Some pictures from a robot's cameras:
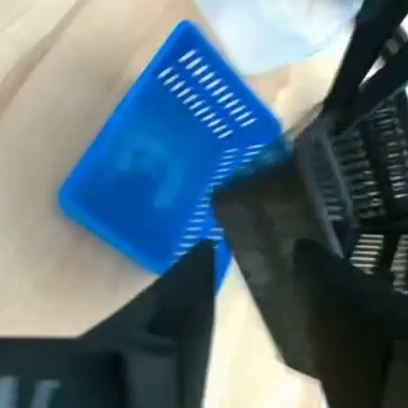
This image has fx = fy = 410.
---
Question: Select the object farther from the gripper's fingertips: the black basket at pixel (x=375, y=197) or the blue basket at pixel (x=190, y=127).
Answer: the blue basket

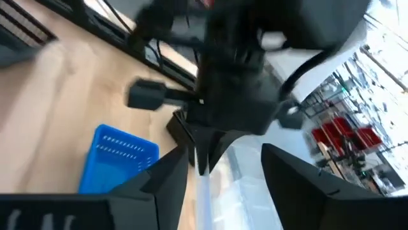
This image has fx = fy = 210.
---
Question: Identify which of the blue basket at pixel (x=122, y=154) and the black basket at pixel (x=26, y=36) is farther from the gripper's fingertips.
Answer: the black basket

